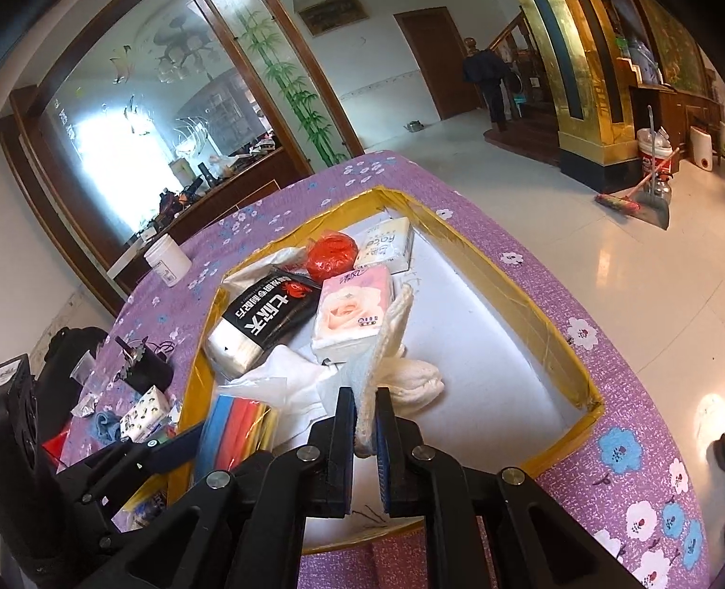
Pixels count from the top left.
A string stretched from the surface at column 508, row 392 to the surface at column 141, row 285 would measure 89.8 centimeters.
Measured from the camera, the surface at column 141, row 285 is 67.0 centimeters away.
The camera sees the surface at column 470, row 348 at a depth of 16.5 centimeters.
